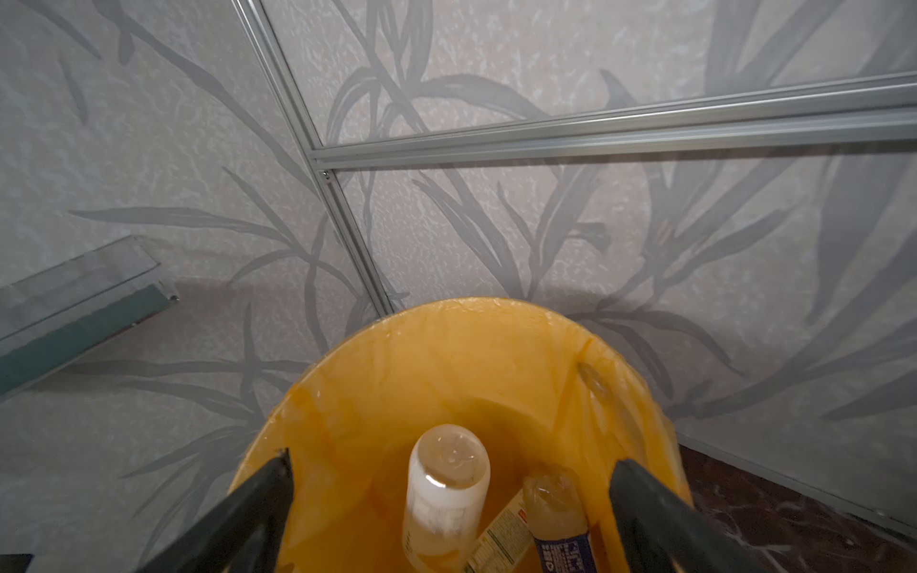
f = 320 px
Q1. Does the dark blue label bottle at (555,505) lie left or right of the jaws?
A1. right

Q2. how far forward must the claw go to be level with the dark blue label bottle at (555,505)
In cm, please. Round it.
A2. 14

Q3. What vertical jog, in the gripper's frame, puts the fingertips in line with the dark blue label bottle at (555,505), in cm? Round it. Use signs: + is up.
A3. -24

